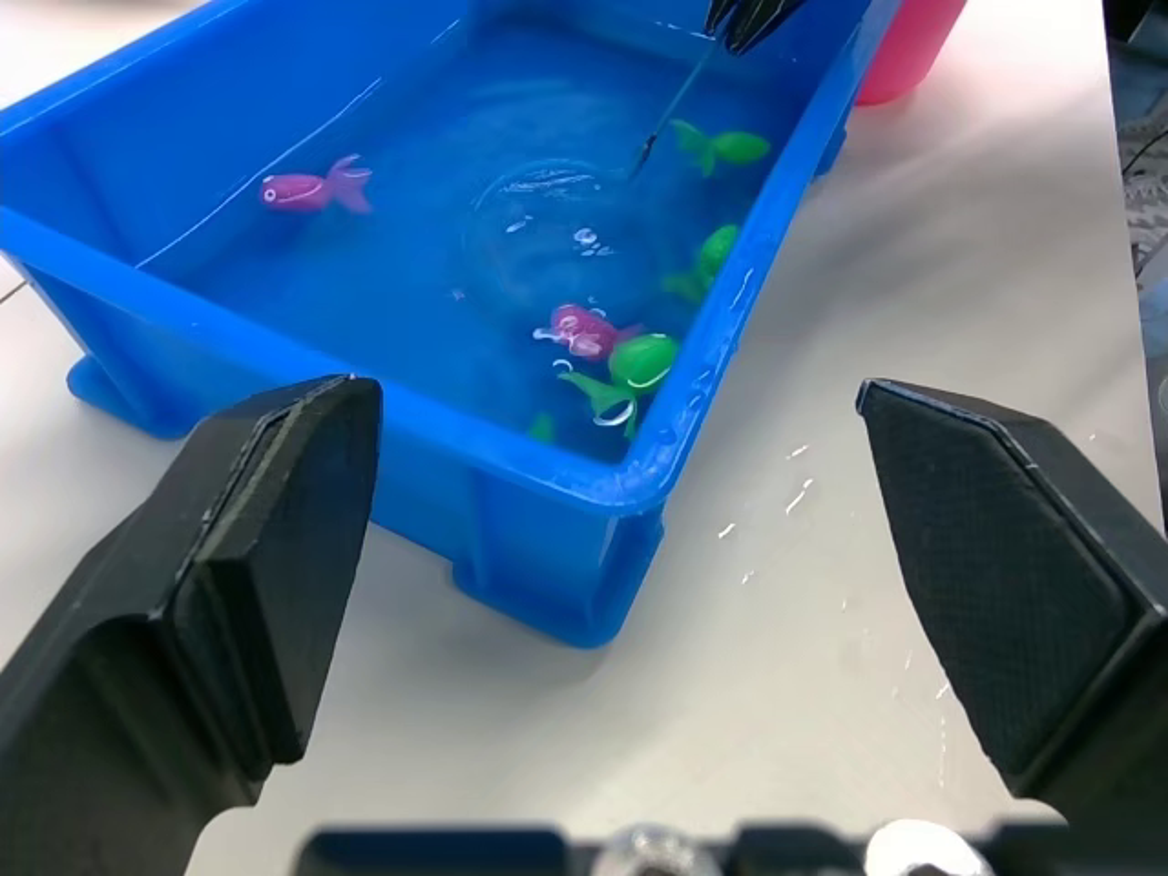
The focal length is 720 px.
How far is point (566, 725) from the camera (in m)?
0.184
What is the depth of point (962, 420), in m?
0.076
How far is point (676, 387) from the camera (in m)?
0.148
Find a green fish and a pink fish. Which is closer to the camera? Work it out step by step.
Green fish: at (740, 146), depth ≈ 29.3 cm
Pink fish: at (298, 192), depth ≈ 25.1 cm
Depths: 25.1 < 29.3
Answer: pink fish
